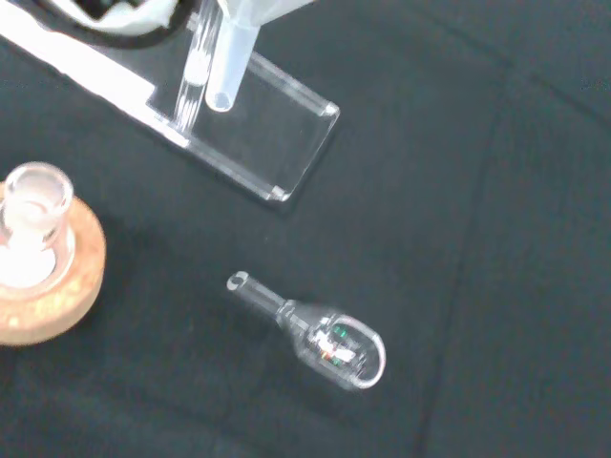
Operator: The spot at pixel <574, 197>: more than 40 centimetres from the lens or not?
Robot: yes
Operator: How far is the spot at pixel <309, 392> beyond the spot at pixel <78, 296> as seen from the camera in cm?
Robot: 5.7 centimetres
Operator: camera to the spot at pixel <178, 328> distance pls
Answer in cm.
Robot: 33.3 centimetres
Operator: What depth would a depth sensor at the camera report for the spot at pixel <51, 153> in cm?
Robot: 35.2 centimetres
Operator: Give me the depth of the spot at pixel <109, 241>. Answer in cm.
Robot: 34.1 centimetres
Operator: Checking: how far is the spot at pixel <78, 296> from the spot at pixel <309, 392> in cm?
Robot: 14.2 centimetres
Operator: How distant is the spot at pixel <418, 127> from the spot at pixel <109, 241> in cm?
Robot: 26.2 centimetres
